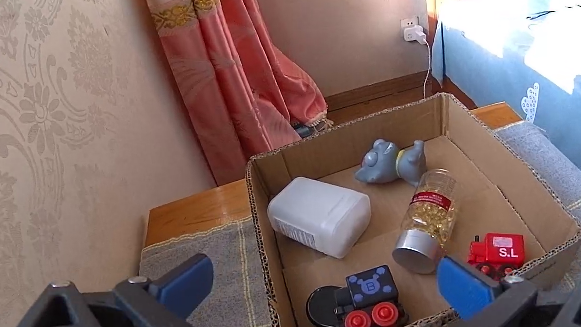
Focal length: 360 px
1. If pixel size alone were used to judge real size, would that method overestimate or underestimate the black-and-blue toy train near (363,300) relative to the white charger?
overestimate
2. With a depth crop keeping only points closer than some threshold, which of the white charger or the black-and-blue toy train near (363,300) could be kept while the other is removed?
the black-and-blue toy train
3. Starting at the red toy train near (496,252) in the picture, which direction, right or left, leads horizontally to the grey toy animal?
left
4. Going straight to the red toy train near (496,252) from the grey toy animal, does the wrist move toward the image's right or left side?
right
5. From the camera, which is not to the right of the other, the white plastic bottle near (320,223) or the white charger?
the white plastic bottle
6. After a horizontal flip of the image, would the white charger sit on the left side of the white plastic bottle near (320,223)?
yes
